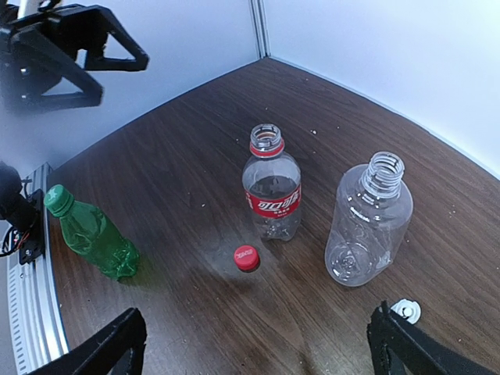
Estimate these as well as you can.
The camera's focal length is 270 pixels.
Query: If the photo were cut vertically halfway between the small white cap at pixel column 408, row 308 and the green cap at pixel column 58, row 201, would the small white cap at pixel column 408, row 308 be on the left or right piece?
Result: right
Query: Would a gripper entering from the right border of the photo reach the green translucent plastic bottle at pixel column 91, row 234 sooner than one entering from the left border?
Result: no
